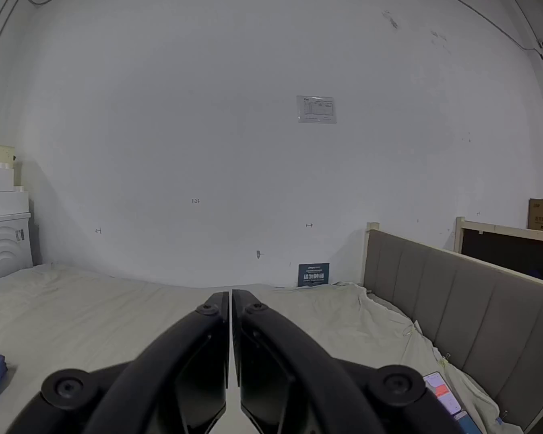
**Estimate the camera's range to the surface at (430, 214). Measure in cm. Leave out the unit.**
130.2

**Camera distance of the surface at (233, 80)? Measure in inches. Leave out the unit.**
43.9

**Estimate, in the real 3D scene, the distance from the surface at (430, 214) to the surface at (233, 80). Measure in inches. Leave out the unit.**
58.2

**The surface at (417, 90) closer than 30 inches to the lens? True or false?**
False

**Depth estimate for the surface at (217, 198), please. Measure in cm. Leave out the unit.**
117.3

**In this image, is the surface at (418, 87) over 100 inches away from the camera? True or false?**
False

